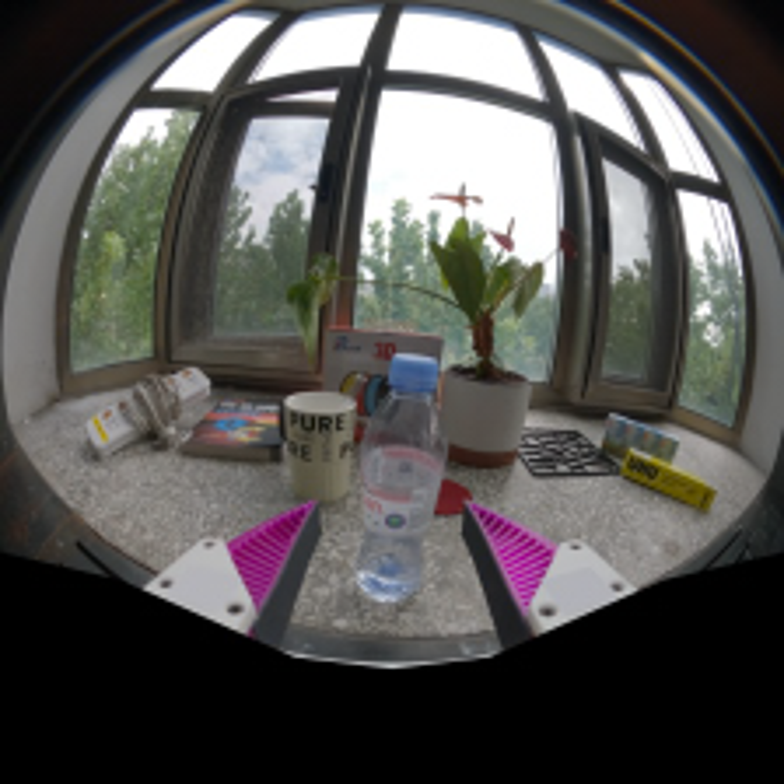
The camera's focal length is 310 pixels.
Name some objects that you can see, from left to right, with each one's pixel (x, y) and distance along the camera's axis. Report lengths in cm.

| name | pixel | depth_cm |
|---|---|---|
| book | [239, 428] | 51.9 |
| white mug | [320, 428] | 34.4 |
| cardboard box | [355, 362] | 54.3 |
| clear plastic water bottle | [404, 449] | 18.2 |
| red coaster | [453, 495] | 41.5 |
| potted plant | [484, 407] | 48.0 |
| black square trivet | [544, 453] | 56.8 |
| cardboard box | [621, 435] | 54.2 |

